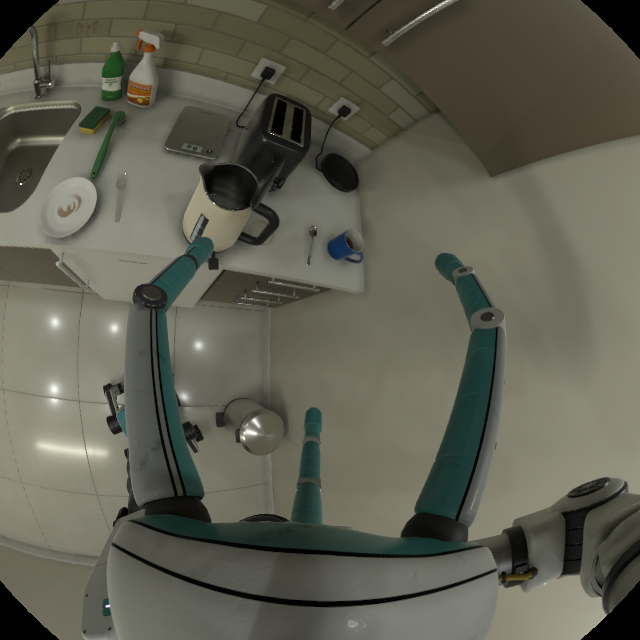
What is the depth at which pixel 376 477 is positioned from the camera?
73.6cm

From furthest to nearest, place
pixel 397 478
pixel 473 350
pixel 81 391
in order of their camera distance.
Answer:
pixel 81 391 → pixel 397 478 → pixel 473 350

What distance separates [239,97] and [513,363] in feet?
3.680

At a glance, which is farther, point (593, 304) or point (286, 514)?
point (286, 514)

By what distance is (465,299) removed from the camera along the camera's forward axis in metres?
0.099

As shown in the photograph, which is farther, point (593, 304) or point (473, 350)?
point (593, 304)

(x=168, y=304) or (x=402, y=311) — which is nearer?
(x=168, y=304)

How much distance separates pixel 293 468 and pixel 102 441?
1.125 metres

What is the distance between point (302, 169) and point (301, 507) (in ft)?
3.013

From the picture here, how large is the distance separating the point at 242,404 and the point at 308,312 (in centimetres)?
64.7

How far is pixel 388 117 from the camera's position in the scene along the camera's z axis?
0.678m

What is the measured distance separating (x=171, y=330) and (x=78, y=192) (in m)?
1.005

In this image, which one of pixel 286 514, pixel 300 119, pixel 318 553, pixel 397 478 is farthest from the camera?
pixel 286 514

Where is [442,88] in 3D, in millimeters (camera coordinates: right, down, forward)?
(220, -415, 267)

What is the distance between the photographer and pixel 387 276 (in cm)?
79.7

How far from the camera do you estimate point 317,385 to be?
1.070 m

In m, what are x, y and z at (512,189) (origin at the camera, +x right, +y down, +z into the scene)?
(0.495, -0.335, 0.441)

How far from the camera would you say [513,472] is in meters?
0.387

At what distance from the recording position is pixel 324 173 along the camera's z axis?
81.4 cm

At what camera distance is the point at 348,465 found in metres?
0.856

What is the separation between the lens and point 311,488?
0.117m

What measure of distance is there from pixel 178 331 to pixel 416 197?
1.346m

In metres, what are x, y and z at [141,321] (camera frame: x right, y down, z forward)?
(-0.057, 0.000, 0.065)
